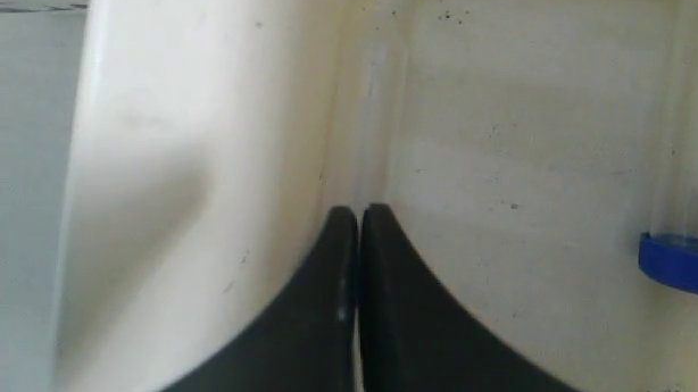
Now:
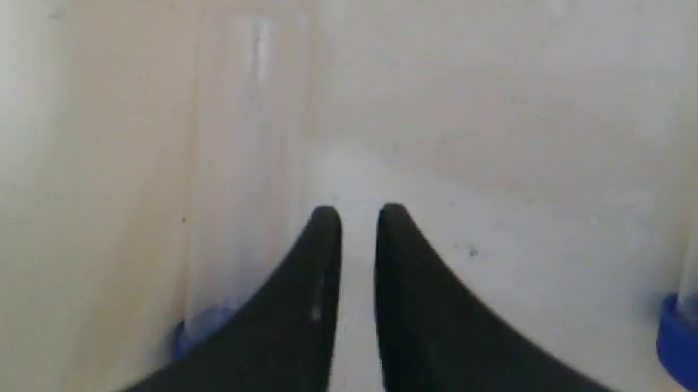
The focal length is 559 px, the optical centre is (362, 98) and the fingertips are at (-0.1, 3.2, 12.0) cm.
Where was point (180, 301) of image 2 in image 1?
[315, 227]
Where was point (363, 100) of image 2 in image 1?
[440, 103]
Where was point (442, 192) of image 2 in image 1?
[491, 165]
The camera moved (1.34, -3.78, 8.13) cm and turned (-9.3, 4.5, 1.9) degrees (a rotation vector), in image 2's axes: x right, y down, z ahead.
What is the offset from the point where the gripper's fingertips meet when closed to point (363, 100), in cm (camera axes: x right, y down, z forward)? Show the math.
In image 1: (440, 103)
Lens distortion: small
Corrected for the turn = (440, 103) rotated by (9.3, -4.5, -1.9) degrees = (395, 10)
Parallax in y = 10 − 100 = -90 px
Pixels from centre = 10 − 98 = -88 px
Depth = (focal length × move down − pixels from centre × move ahead) / parallax = (559 × (-3.78) − (-88) × 8.13) / (-90) = (-2113.02 − (-715.44)) / (-90) = -1397.58 / (-90) = 15.5 cm
Right of the camera = (x − centre x) × depth / focal length = (363 − 362) × 15.5 / 559 = 0.0 cm
Down from the camera = (y − centre y) × depth / focal length = (100 − 98) × 15.5 / 559 = 0.1 cm
From the fingertips = (right, down, depth) − fingertips = (0.0, 0.1, 15.5) − (-0.1, 3.2, 12.0) = (0.1, -3.1, 3.5) cm
Between the fingers? no
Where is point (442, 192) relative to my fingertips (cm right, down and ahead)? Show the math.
In image 1: (491, 165)
Lens distortion: small
Corrected for the turn = (491, 165) rotated by (9.3, -4.5, -1.9) degrees = (445, 70)
Parallax in y = 70 − 192 = -122 px
Pixels from centre = 70 − 98 = -28 px
Depth = (focal length × move down − pixels from centre × move ahead) / parallax = (559 × (-3.78) − (-28) × 8.13) / (-122) = (-2113.02 − (-227.64)) / (-122) = -1885.38 / (-122) = 15.5 cm
Right of the camera = (x − centre x) × depth / focal length = (442 − 362) × 15.5 / 559 = 2.2 cm
Down from the camera = (y − centre y) × depth / focal length = (192 − 98) × 15.5 / 559 = 2.6 cm
From the fingertips = (right, down, depth) − fingertips = (2.2, 2.6, 15.5) − (-0.1, 3.2, 12.0) = (2.3, -0.6, 3.5) cm
Between the fingers? no
